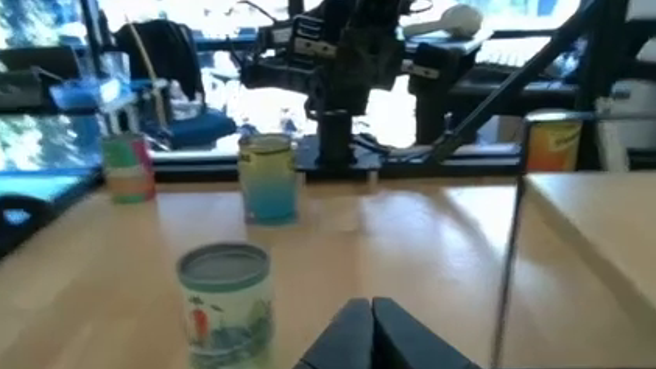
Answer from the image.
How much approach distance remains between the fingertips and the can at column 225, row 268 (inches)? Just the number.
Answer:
8.7
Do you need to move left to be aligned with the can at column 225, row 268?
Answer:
Yep.
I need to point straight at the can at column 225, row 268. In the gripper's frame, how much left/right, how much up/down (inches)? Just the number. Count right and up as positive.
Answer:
[-3.0, -3.4]
